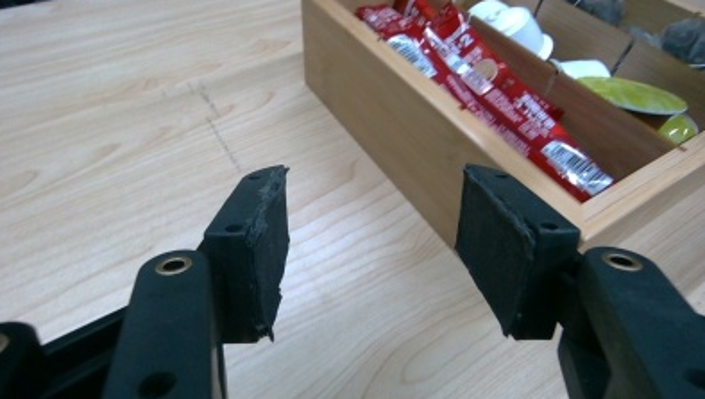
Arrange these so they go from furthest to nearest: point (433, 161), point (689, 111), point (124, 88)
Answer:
point (124, 88) → point (689, 111) → point (433, 161)

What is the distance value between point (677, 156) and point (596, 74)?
3.42 inches

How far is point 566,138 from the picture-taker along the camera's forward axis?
205mm

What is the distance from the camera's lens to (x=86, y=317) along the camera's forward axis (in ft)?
0.61

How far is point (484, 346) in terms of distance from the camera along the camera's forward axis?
18.9 centimetres

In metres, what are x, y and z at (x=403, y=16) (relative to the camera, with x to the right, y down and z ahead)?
(0.036, -0.128, 0.273)

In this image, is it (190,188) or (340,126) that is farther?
(340,126)

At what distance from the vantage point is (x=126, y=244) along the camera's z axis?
213 millimetres

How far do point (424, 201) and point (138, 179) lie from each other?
0.585 feet

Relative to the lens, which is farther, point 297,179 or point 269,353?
point 297,179

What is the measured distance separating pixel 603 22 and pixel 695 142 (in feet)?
0.36

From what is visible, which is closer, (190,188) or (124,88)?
(190,188)

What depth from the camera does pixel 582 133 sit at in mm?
209

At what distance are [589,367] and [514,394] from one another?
12.6 cm

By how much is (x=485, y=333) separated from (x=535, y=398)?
0.112 feet

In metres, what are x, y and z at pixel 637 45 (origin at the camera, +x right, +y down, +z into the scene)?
(0.173, -0.093, 0.237)

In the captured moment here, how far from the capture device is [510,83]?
0.720ft

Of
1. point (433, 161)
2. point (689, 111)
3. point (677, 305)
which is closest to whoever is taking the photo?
point (677, 305)

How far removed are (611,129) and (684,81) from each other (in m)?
0.07

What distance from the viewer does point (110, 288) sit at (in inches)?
7.74

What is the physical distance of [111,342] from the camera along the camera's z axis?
6.7 centimetres

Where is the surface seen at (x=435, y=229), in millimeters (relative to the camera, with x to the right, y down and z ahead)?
(49, 18, 228)

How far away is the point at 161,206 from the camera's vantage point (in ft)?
0.76
